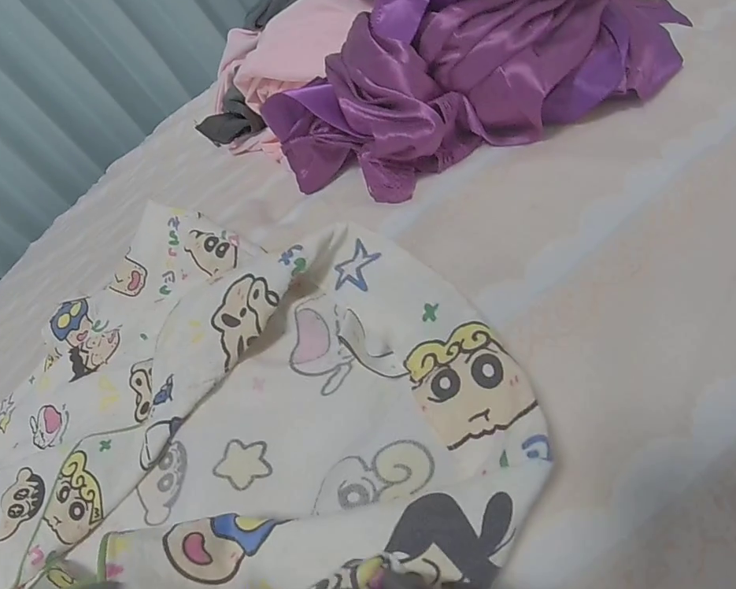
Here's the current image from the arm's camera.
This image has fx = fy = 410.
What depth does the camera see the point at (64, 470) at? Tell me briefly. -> Somewhere near 16 centimetres.
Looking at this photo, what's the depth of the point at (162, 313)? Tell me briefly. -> Its depth is about 23 centimetres.
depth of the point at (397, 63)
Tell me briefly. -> Somewhere near 21 centimetres.
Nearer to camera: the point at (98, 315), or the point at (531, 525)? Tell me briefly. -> The point at (531, 525), it seems.
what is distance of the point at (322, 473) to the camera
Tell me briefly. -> It's 12 centimetres away.
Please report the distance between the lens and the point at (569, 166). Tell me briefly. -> The camera is 19 centimetres from the point at (569, 166).
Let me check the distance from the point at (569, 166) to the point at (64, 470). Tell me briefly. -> It's about 29 centimetres.
